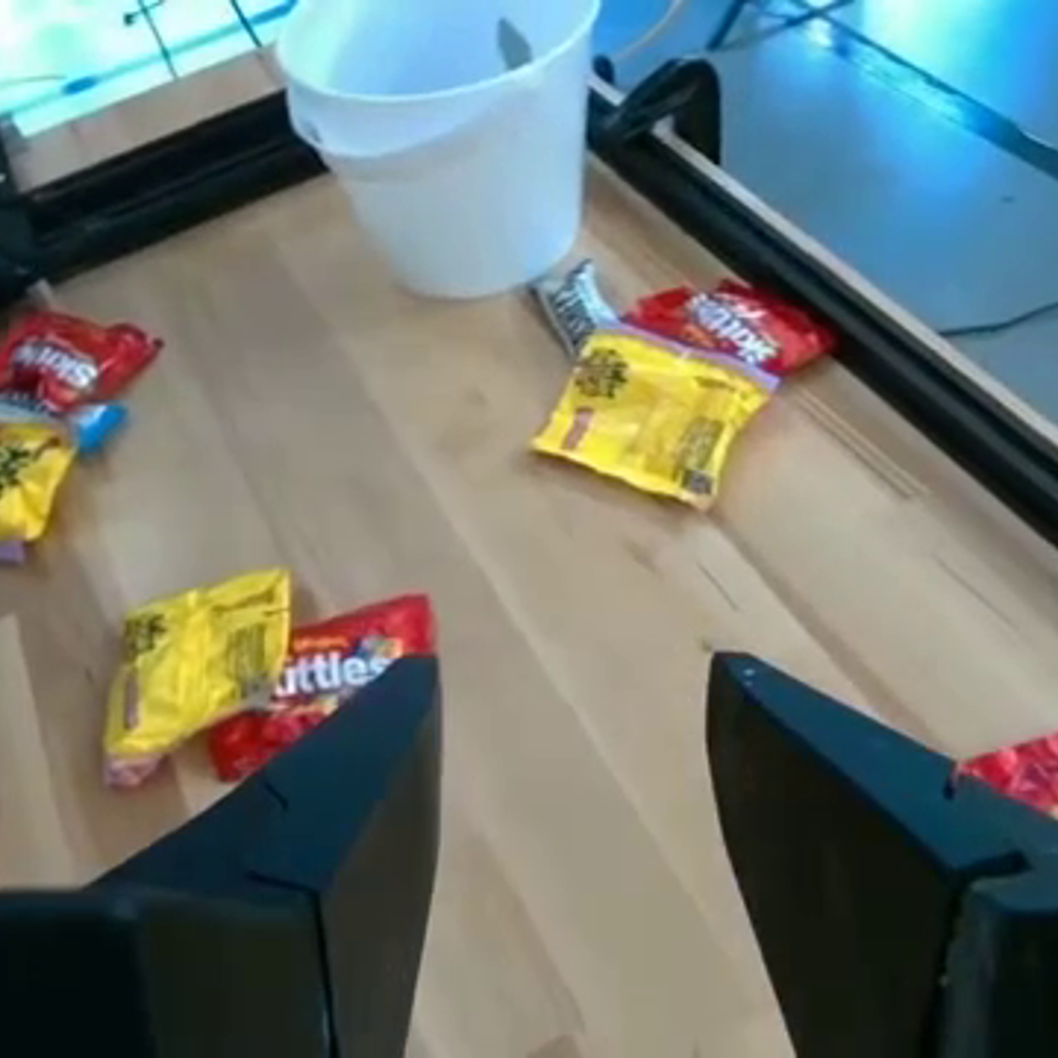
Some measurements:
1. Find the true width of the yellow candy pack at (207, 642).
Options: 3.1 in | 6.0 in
3.1 in
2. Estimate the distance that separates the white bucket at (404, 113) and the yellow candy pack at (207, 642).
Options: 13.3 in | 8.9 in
8.9 in
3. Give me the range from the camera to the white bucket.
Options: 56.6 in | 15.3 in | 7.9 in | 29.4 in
15.3 in
